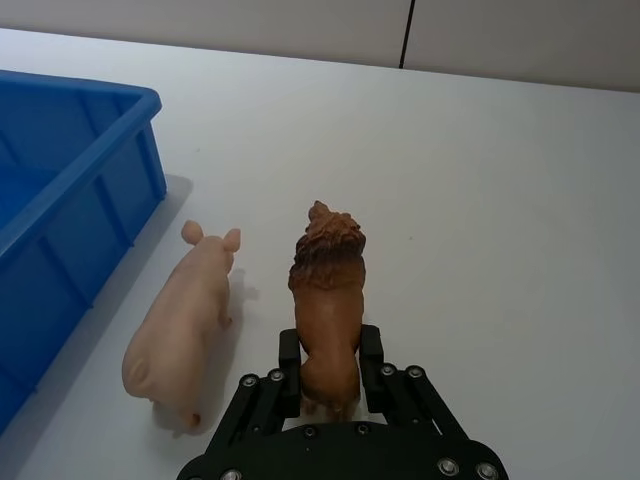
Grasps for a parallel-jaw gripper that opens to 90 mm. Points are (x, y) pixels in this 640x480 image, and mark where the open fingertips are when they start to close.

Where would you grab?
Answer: [[132, 319], [259, 330]]

